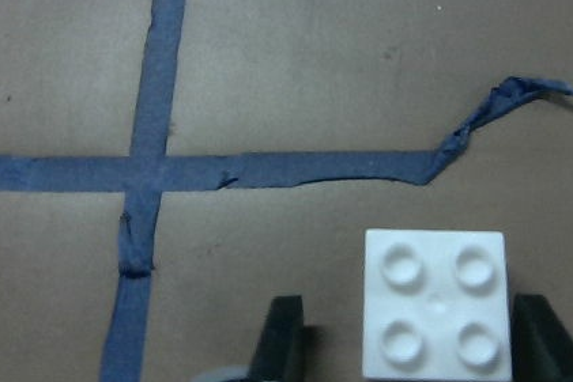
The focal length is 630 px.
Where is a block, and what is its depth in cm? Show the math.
Position in the image: (434, 283)
Edge pixels: (436, 379), (440, 231)
Apparent size = sqrt((440 - 436)**2 + (379 - 231)**2) = 148 px
Real size ~ 3.1 cm
Depth = focal length * real size / apparent size = 630 * 3.1 / 148 = 13.2 cm
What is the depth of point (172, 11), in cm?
19.4
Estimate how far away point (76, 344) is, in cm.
15.8
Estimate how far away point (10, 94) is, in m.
0.184
